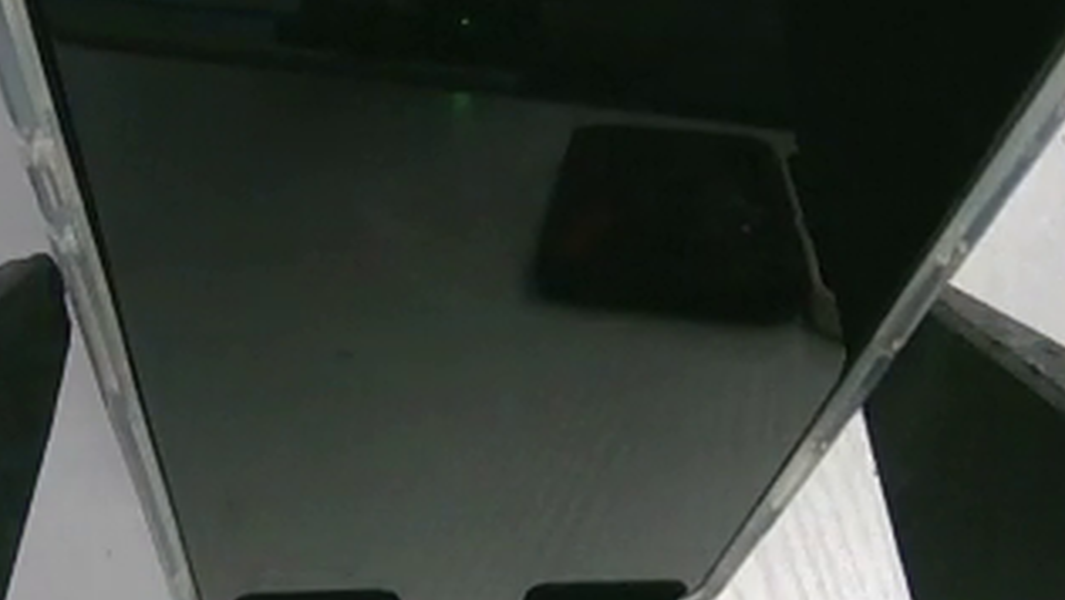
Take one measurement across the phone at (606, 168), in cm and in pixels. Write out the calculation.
Actual size: about 7.6 cm
Endpoints: (32, 168), (1026, 168)
Size in the image = 1026 - 32 = 994 px
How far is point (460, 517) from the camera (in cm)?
16.0
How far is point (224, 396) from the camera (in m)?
0.128
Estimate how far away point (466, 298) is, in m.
0.115
